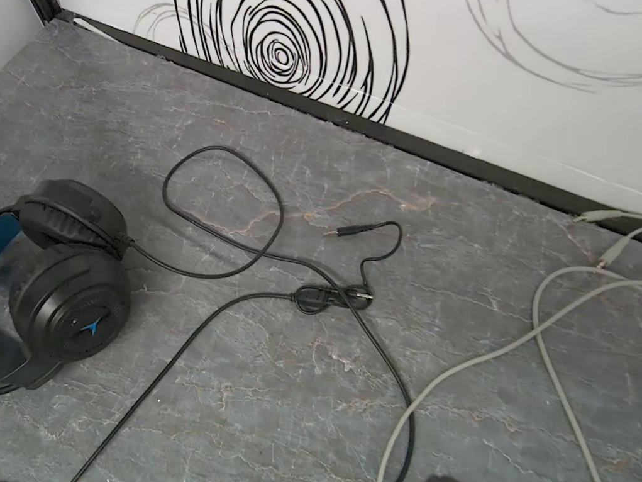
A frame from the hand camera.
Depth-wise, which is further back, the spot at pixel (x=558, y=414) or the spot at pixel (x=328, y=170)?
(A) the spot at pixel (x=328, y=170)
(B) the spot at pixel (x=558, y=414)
A
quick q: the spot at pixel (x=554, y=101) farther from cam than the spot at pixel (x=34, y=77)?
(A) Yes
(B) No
B
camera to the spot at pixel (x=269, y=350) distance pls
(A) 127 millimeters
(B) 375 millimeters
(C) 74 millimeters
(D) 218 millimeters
B
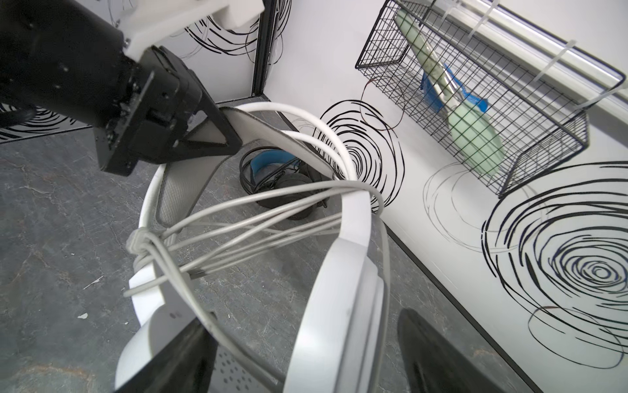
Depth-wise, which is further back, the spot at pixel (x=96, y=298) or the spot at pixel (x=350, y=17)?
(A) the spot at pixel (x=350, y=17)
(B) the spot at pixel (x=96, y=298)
A
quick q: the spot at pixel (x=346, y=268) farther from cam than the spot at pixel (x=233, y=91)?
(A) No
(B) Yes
A
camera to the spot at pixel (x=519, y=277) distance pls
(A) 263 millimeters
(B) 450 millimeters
B
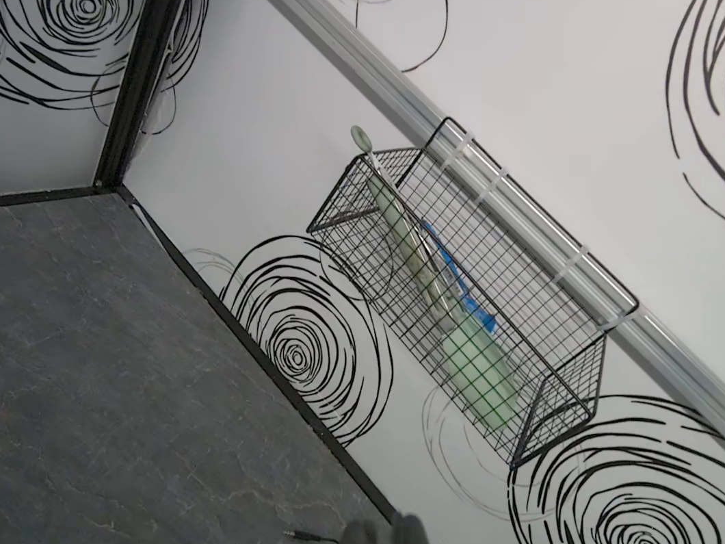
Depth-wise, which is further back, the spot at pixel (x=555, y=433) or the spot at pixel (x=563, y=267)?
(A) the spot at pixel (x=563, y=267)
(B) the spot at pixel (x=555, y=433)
B
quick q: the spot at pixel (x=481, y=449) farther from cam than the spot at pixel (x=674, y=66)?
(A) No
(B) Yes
B
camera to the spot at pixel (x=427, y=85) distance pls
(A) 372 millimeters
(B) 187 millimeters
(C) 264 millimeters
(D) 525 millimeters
D
